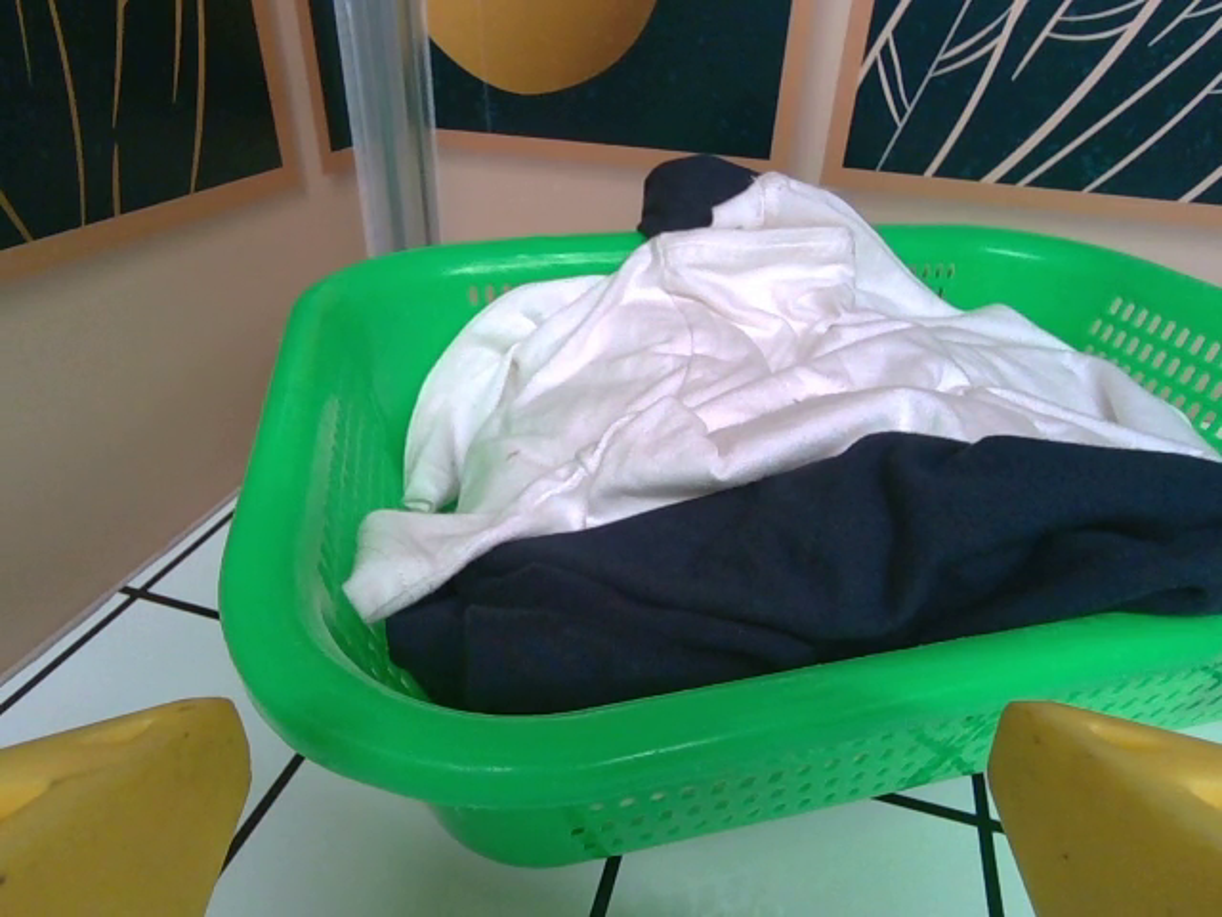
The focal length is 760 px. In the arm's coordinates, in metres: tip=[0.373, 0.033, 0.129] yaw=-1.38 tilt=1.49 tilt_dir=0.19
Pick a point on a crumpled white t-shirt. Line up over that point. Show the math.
Crumpled white t-shirt: at (726, 363)
Spot straight below the gripper: (607, 876)
Gap right in the picture ≈ 0.044 m
Gap up in the picture ≈ 0.201 m
Picture right, in the arm's axes = (cos(yaw), sin(yaw)) = (cos(-1.38), sin(-1.38)) = (0.190, -0.982)
Picture up, in the arm's axes = (-sin(yaw), cos(yaw)) = (0.982, 0.190)
Move = gap right * picture right + gap up * picture up = 0.044 * (0.190, -0.982) + 0.201 * (0.982, 0.190) = (0.206, -0.005) m
Target = tip + move = (0.373, 0.033) + (0.206, -0.005) = (0.579, 0.028) m
Distance to move = sqrt(0.206^2 + (-0.005)^2) = 0.206 m
Already lined up (within 0.02 m)? 0.206 >= 0.02, so no
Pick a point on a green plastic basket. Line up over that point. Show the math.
Green plastic basket: at (268, 574)
Spot straight below the gripper: (607, 876)
Gap right in the picture ≈ -0.070 m
Gap up in the picture ≈ 0.056 m
Picture right, in the arm's axes = (cos(yaw), sin(yaw)) = (cos(-1.38), sin(-1.38)) = (0.190, -0.982)
Picture up, in the arm's axes = (-sin(yaw), cos(yaw)) = (0.982, 0.190)
Move = gap right * picture right + gap up * picture up = -0.070 * (0.190, -0.982) + 0.056 * (0.982, 0.190) = (0.042, 0.079) m
Target = tip + move = (0.373, 0.033) + (0.042, 0.079) = (0.415, 0.112) m
Distance to move = sqrt(0.042^2 + 0.079^2) = 0.089 m
Already lined up (within 0.02 m)? 0.089 >= 0.02, so no
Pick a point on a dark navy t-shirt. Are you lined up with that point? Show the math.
Dark navy t-shirt: at (821, 574)
Spot straight below the gripper: (607, 876)
Gap right in the picture ≈ 0.047 m
Gap up in the picture ≈ 0.071 m
Picture right, in the arm's axes = (cos(yaw), sin(yaw)) = (cos(-1.38), sin(-1.38)) = (0.190, -0.982)
Picture up, in the arm's axes = (-sin(yaw), cos(yaw)) = (0.982, 0.190)
Move = gap right * picture right + gap up * picture up = 0.047 * (0.190, -0.982) + 0.071 * (0.982, 0.190) = (0.079, -0.033) m
Target = tip + move = (0.373, 0.033) + (0.079, -0.033) = (0.452, 0.000) m
Distance to move = sqrt(0.079^2 + (-0.033)^2) = 0.086 m
Lined up (within 0.02 m)? 0.086 >= 0.02, so no
